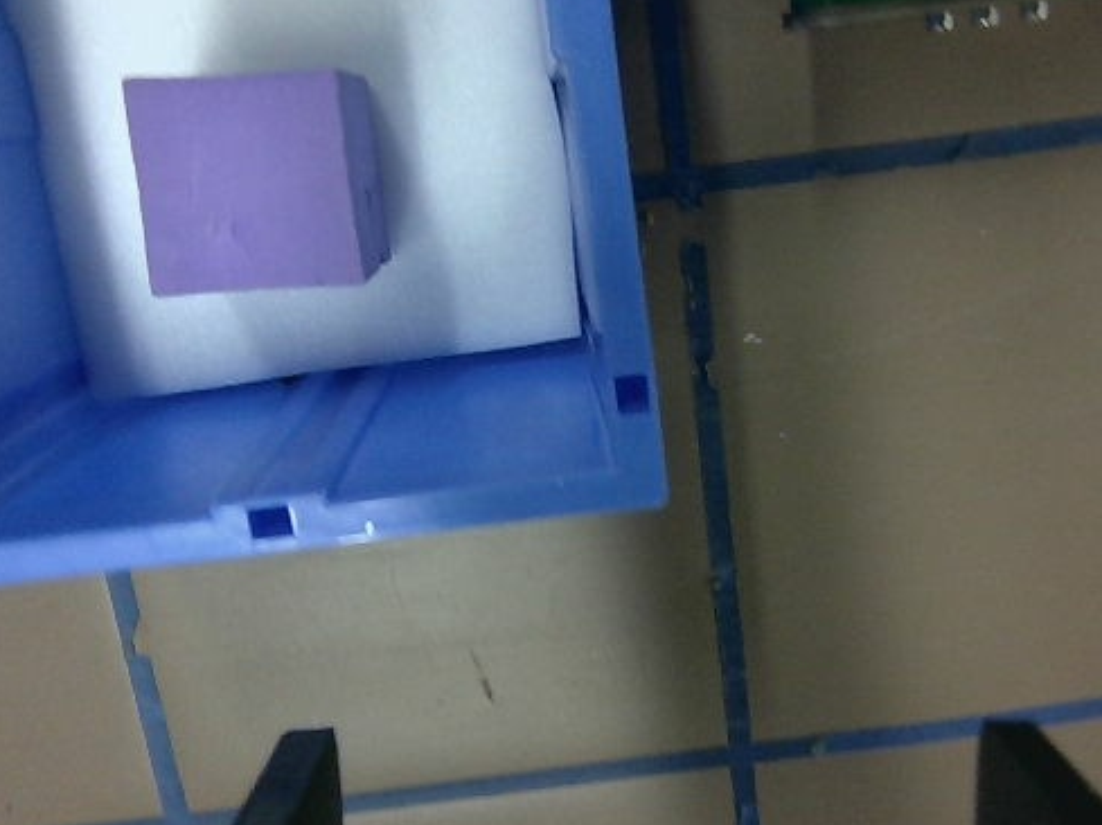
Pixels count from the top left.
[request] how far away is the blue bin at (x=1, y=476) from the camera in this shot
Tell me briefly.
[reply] The depth is 11.9 inches.
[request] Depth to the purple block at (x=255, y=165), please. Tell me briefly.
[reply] Approximately 11.4 inches.
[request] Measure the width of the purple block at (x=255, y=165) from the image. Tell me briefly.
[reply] It measures about 2.7 inches.
